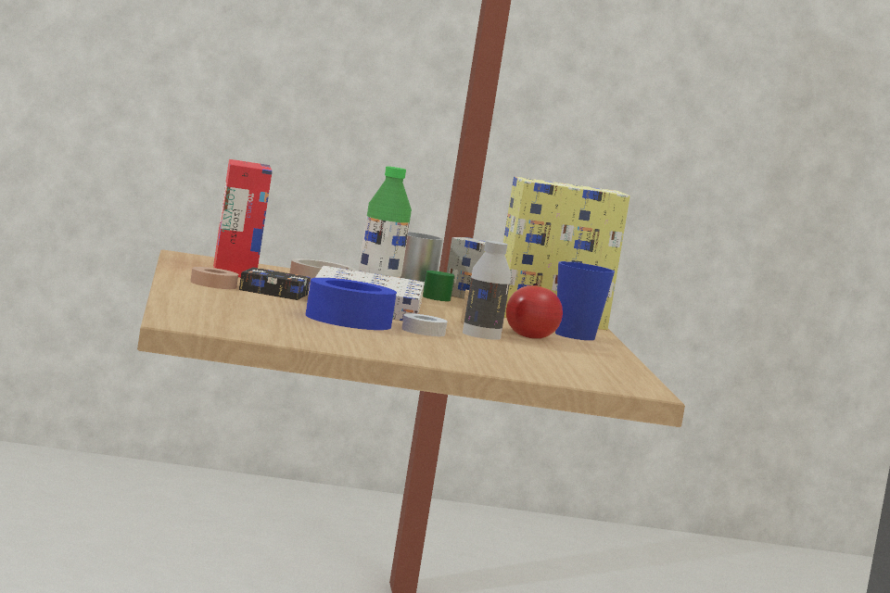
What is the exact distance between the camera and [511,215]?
3528mm

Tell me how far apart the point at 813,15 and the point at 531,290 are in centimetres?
297.3

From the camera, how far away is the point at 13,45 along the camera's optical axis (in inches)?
232.38

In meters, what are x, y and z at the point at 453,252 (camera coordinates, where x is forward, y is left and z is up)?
(3.654, -0.013, 0.066)

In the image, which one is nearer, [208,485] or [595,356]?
[595,356]

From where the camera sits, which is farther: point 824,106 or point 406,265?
point 824,106

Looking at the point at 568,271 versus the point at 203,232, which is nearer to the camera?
the point at 568,271

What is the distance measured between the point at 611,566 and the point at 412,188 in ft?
3.525

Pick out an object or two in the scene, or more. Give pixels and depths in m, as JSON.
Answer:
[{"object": "bottle", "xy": [387, 227], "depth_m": 3.503}]

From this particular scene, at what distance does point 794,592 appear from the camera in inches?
226.58

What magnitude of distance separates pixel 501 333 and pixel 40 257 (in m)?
2.910

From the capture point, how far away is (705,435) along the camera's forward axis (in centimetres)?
621.6

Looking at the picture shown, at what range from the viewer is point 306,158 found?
19.728ft

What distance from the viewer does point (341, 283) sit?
127.95 inches

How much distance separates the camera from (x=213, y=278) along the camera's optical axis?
10.940 ft

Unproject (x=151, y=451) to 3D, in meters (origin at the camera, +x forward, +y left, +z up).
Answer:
(6.077, 0.735, -0.389)

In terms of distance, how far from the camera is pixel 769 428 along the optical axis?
623.1cm

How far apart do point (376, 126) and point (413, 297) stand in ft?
9.020
